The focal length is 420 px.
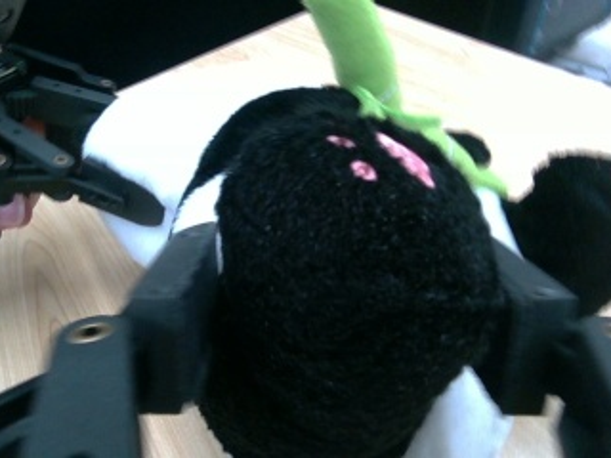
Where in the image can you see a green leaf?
(359,48)

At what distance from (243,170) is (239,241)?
0.013 meters

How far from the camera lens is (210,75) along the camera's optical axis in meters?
0.462

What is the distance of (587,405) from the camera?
61 millimetres

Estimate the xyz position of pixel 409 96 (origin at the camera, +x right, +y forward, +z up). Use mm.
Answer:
(97, 391, 125)

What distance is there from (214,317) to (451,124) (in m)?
0.326

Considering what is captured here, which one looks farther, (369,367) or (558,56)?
(558,56)

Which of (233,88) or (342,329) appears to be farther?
(233,88)

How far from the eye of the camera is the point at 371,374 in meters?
0.071

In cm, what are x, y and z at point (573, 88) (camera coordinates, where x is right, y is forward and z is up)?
(23.7, 37.0, 12.4)

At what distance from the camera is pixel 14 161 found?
0.167 meters

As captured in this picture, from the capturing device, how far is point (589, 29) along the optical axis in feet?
5.067

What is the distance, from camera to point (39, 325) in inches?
10.50

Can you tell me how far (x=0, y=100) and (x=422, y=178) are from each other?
0.671 feet

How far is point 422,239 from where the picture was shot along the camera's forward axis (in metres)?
0.066

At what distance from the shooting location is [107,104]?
0.691 feet
